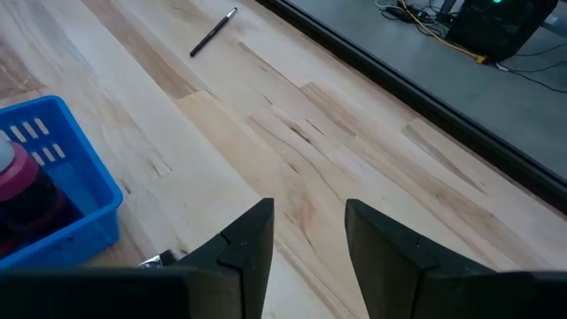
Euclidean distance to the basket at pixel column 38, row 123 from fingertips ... 0.223 m
